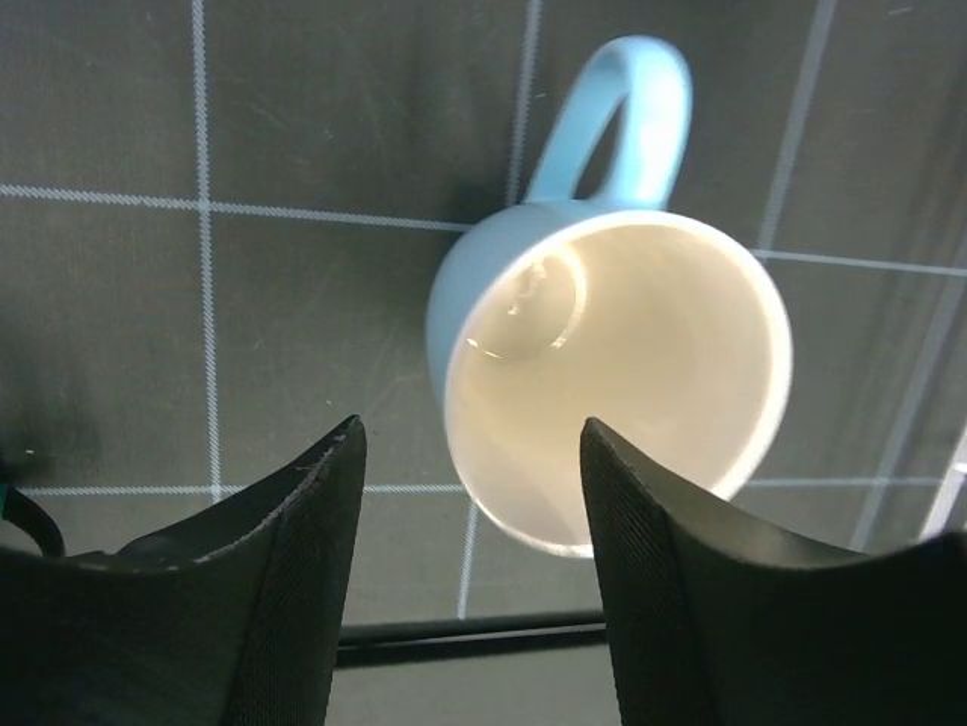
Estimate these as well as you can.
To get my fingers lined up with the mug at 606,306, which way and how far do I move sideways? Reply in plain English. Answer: The side-to-side move that centers the gripper on the mug at 606,306 is 2 in right.
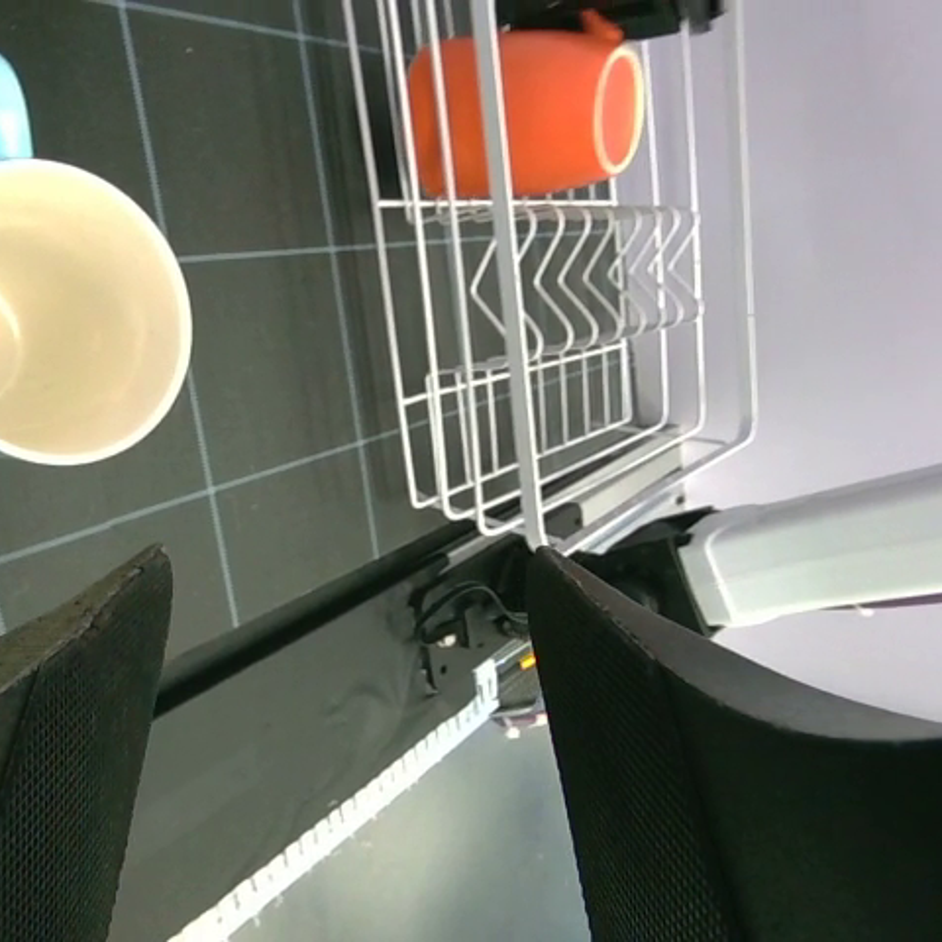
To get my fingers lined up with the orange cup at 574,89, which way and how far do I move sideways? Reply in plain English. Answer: The side-to-side move that centers the gripper on the orange cup at 574,89 is 4 in right.
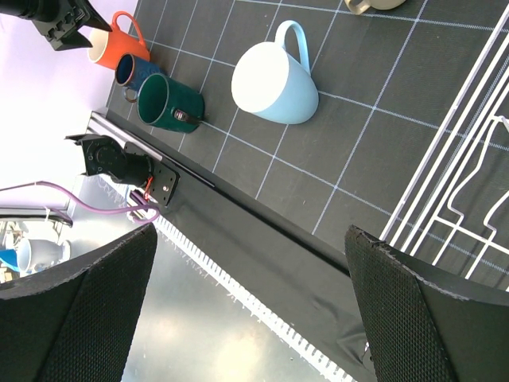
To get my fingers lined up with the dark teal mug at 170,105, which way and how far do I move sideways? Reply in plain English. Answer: The side-to-side move that centers the gripper on the dark teal mug at 170,105 is 5 in left.
